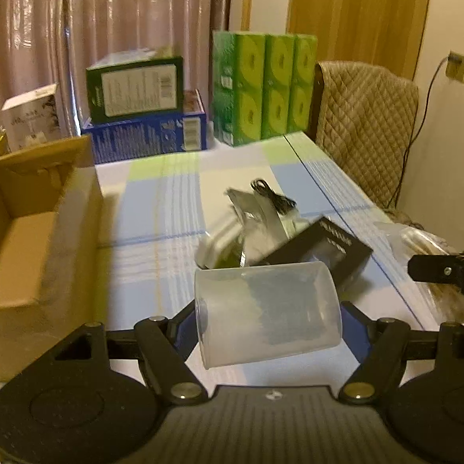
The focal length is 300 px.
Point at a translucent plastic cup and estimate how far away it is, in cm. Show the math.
Location: (257, 312)
Edge pixels: (196, 320), (338, 300)
Apparent size = sqrt((338 - 196)^2 + (320 - 300)^2) = 143 px
True size ≈ 7.0 cm
Depth = focal length * true size / apparent size = 300 * 7.0 / 143 = 14.7 cm
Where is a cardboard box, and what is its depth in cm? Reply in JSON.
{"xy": [128, 84], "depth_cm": 48.1}
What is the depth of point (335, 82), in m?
0.75
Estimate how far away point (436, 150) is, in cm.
87.9
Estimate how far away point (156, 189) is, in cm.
51.0
